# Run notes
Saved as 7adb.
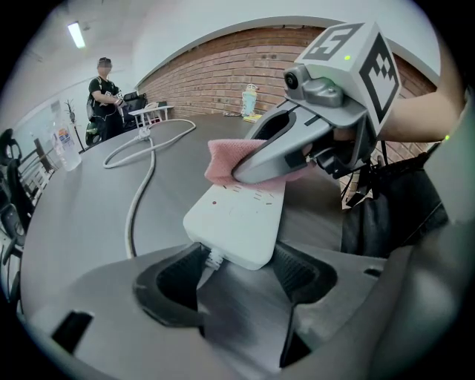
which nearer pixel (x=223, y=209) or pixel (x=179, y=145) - pixel (x=223, y=209)
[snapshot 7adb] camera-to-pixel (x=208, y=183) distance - 17.6cm
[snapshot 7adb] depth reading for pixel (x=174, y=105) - 134.0cm
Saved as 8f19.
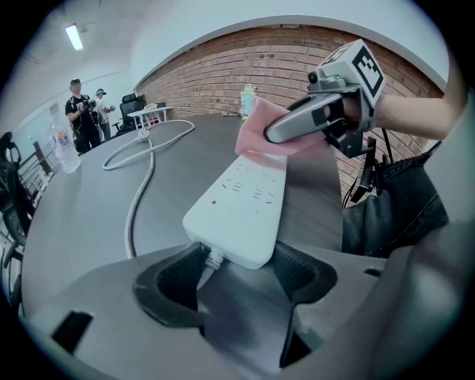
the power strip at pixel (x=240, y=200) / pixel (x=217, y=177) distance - 8.7cm
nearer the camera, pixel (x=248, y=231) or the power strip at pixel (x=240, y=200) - pixel (x=248, y=231)
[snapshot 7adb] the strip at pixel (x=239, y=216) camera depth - 10.5cm
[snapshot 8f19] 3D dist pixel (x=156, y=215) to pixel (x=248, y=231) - 11.7cm
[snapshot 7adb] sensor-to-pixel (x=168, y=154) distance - 23.4cm
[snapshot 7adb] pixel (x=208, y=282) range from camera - 8.2cm
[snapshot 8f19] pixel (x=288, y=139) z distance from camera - 12.7cm
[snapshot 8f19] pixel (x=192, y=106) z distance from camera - 110.3cm
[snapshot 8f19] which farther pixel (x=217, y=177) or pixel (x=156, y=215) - pixel (x=217, y=177)
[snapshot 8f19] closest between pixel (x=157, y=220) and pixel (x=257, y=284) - pixel (x=257, y=284)
